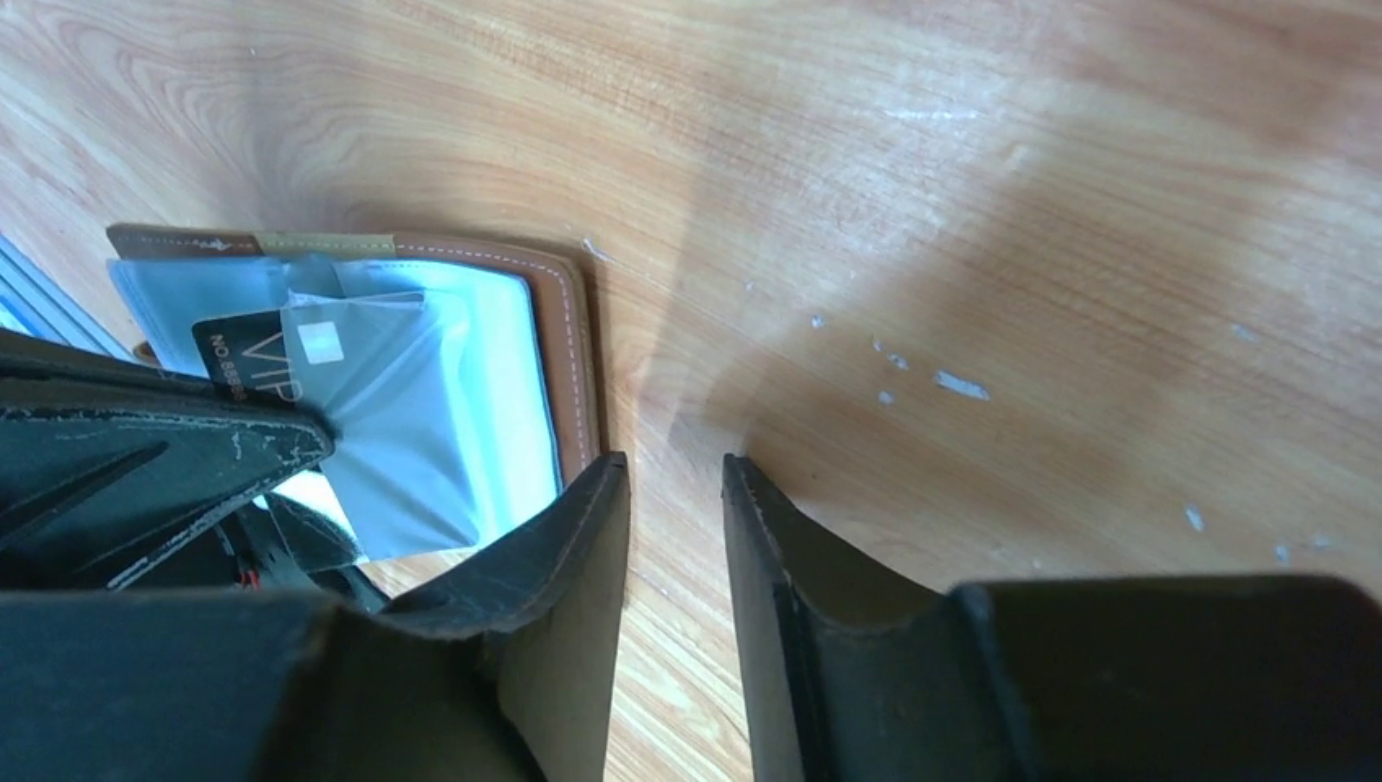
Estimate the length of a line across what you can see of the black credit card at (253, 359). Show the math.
Real size ≈ 1.9 cm
Edge pixels: (207, 369), (285, 353)
Apparent size = sqrt((285 - 207)^2 + (369 - 353)^2) = 80 px
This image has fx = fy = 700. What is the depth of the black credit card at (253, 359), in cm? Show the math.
Depth = focal length * real size / apparent size = 700 * 1.9 / 80 = 16.6 cm
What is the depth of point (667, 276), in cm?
14.1
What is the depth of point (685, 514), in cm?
16.6
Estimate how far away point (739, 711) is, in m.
0.18
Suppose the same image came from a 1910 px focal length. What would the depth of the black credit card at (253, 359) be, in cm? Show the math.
Depth = focal length * real size / apparent size = 1910 * 1.9 / 80 = 45.4 cm
